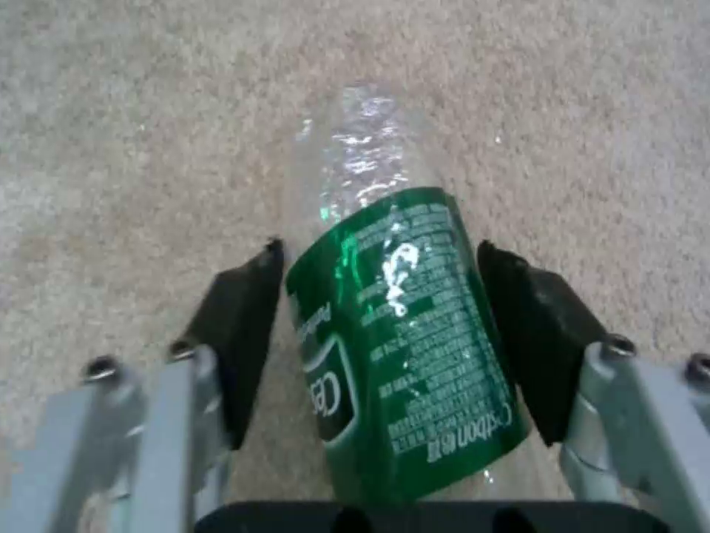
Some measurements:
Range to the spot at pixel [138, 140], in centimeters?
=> 16.2 cm
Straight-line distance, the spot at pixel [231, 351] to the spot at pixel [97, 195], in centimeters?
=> 11.2 cm
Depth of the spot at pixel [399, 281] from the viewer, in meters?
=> 0.094 m
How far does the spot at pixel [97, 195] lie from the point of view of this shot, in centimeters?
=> 15.0 cm
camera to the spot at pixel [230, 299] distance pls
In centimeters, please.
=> 9.3 cm
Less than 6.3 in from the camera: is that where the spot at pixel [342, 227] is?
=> Yes
